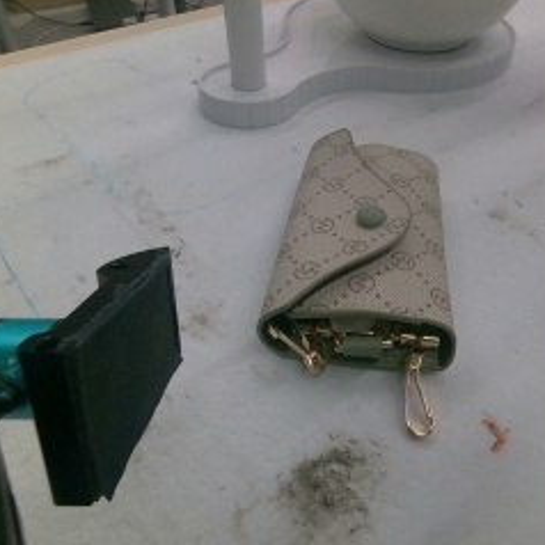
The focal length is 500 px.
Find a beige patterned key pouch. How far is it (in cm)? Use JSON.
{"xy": [358, 298], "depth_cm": 15.9}
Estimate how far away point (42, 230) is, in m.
0.215
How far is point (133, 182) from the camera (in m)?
0.241
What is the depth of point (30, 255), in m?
0.204
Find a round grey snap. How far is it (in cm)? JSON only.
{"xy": [372, 216], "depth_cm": 17.8}
